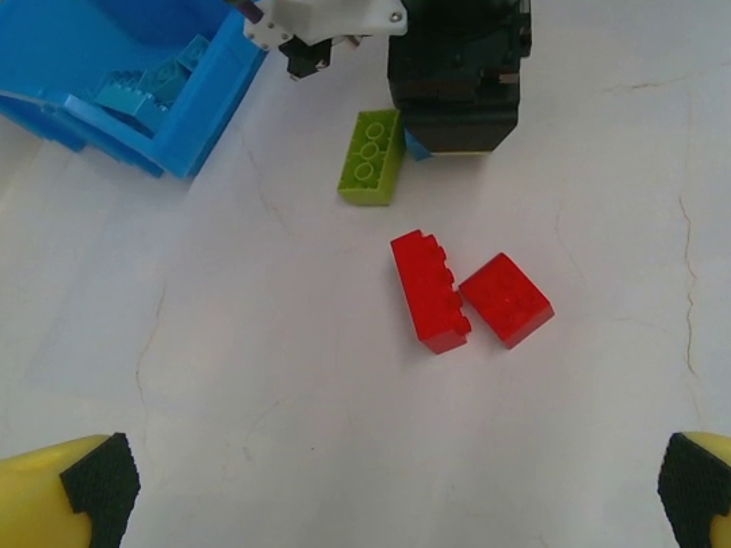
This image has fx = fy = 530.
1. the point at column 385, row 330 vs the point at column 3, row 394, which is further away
Between the point at column 385, row 330 and the point at column 3, row 394, the one lying at greater depth is the point at column 3, row 394.
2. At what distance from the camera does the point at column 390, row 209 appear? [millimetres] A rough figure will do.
The range from the camera to the point at column 390, row 209 is 354 mm.
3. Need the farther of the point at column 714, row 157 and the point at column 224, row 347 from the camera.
Of the two, the point at column 714, row 157 and the point at column 224, row 347, the farther is the point at column 224, row 347.
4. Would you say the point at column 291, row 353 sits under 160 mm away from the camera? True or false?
false
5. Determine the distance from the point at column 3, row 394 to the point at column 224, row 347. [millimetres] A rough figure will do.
The 3D distance between the point at column 3, row 394 and the point at column 224, row 347 comes to 227 mm.
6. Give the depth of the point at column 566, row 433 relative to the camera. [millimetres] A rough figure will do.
The point at column 566, row 433 is at a depth of 258 mm.
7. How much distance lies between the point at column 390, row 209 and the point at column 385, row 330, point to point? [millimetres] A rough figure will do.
Taking depth into account, the point at column 390, row 209 and the point at column 385, row 330 are 84 mm apart.
